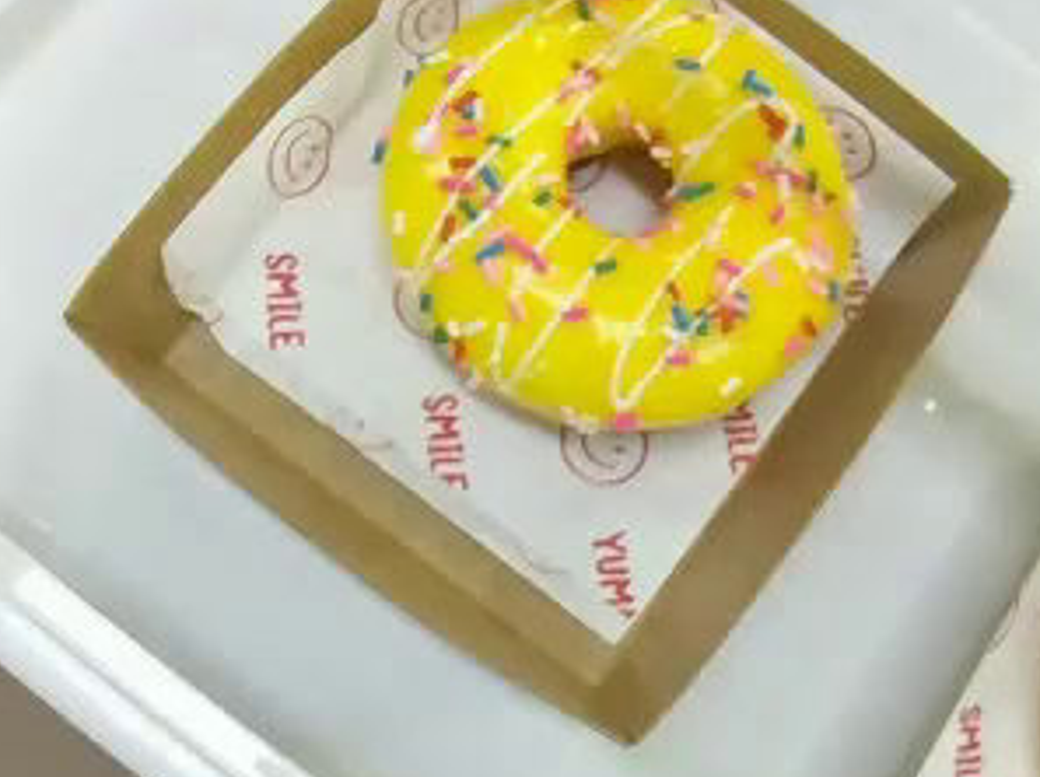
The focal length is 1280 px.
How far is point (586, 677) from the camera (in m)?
0.24
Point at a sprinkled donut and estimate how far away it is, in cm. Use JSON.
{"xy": [600, 330], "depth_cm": 22.4}
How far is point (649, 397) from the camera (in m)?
0.23
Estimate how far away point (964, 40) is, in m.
0.28
